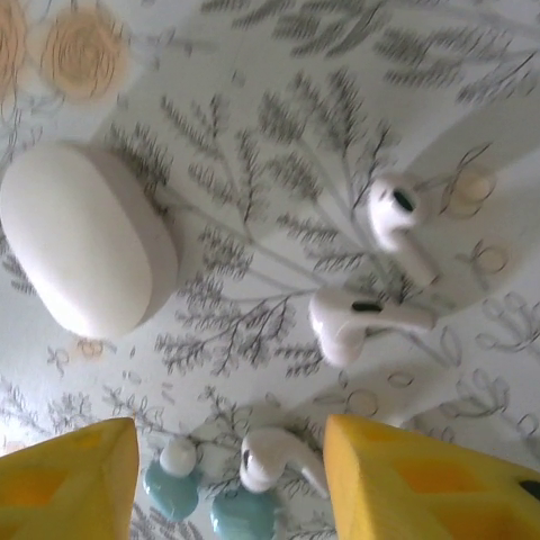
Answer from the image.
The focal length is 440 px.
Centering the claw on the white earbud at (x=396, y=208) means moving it 0.039 m to the right and 0.041 m up.
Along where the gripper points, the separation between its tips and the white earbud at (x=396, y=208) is 0.030 m.
